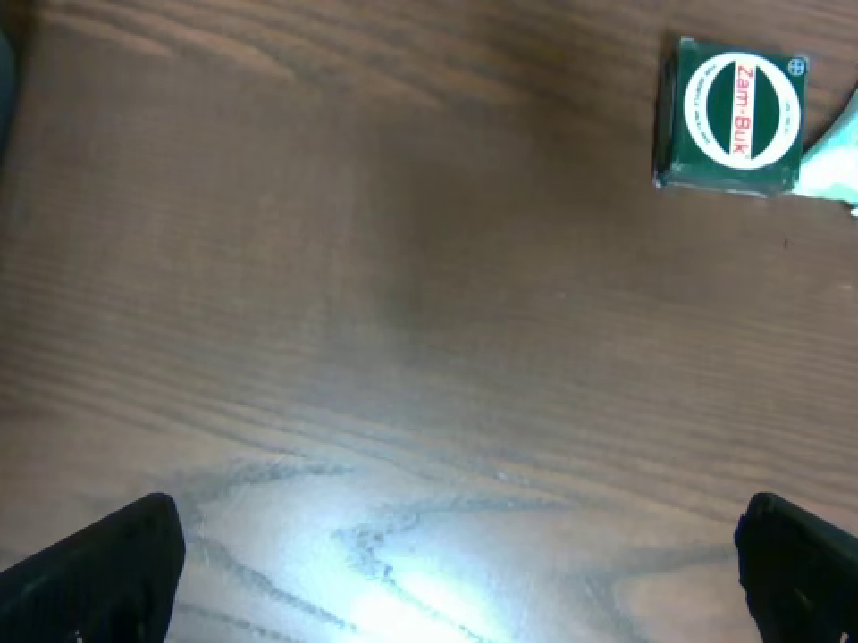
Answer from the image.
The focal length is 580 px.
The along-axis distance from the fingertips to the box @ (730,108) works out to eight inches.
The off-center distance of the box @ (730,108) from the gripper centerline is five inches to the right.
